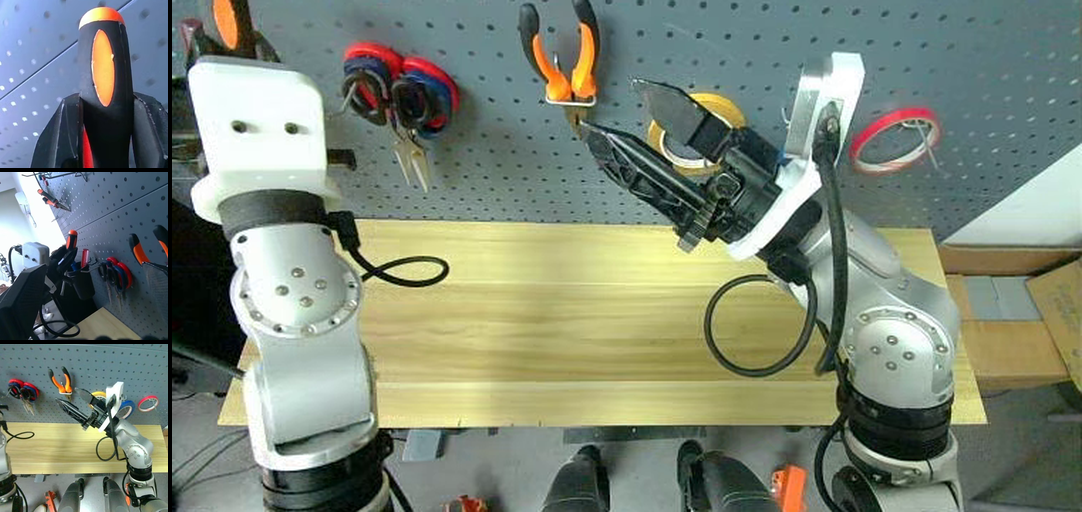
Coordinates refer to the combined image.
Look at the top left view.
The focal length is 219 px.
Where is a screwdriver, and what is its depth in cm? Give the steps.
Position in the image: (103, 91)
Endpoints: (83, 105), (133, 102)
Size in pixels = sqrt((133 - 83)^2 + (105 - 102)^2) = 50 px
Actual size: about 2.0 cm
Depth = focal length * actual size / size in pixels = 219 * 2.0 / 50 = 8.8 cm
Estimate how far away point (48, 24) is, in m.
0.202
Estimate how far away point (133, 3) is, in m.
0.157
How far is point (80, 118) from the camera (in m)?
0.080
